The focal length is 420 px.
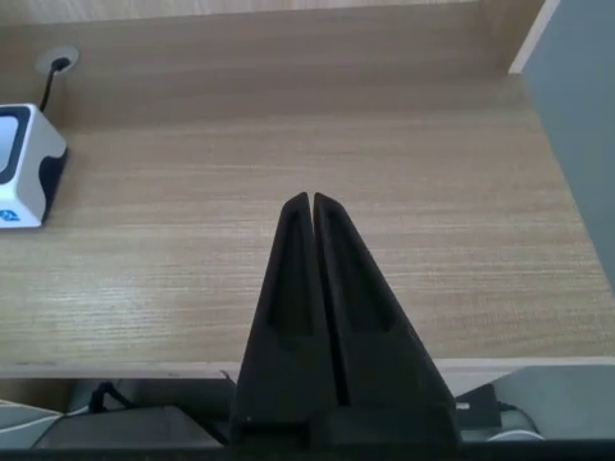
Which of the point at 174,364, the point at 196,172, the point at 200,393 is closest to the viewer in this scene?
the point at 174,364

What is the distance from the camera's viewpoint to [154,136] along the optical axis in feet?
1.488

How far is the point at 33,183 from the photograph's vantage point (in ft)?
1.257

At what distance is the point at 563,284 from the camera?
0.395 metres

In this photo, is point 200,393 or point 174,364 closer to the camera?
point 174,364

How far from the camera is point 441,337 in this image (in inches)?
14.41

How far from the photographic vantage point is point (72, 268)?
0.374 meters

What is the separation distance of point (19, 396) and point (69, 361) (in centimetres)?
66.3

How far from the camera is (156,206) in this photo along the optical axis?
0.410 m

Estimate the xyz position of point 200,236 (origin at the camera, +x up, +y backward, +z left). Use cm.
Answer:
(-0.6, -39.7, 10.3)

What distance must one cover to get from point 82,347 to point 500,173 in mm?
437

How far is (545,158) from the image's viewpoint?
1.517 feet

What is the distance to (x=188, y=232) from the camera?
15.68 inches

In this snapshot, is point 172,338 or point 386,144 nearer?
point 172,338

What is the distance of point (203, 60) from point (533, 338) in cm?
46.7

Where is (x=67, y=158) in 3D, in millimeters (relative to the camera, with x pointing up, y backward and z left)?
(79, -436, 262)

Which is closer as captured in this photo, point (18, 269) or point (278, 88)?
point (18, 269)

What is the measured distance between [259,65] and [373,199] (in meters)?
0.230

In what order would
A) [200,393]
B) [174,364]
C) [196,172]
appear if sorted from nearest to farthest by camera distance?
[174,364] → [196,172] → [200,393]

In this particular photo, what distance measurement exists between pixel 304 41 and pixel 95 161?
0.981 ft

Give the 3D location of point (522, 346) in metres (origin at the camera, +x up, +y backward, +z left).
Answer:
(-0.098, -0.366, -0.180)

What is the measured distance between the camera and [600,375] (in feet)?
3.480

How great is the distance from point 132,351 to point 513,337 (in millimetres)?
324
